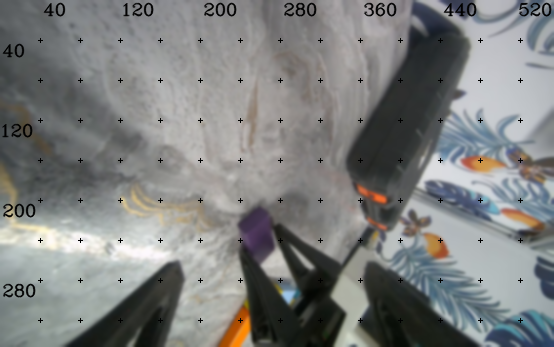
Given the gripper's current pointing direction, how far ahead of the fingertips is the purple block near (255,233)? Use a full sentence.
Counting only the direction the gripper points, the purple block near (255,233) is ahead of the jaw tips by 7.5 cm.

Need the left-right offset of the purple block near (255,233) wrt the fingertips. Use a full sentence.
The lateral move that lines the hand up with the purple block near (255,233) is 1.6 cm left.

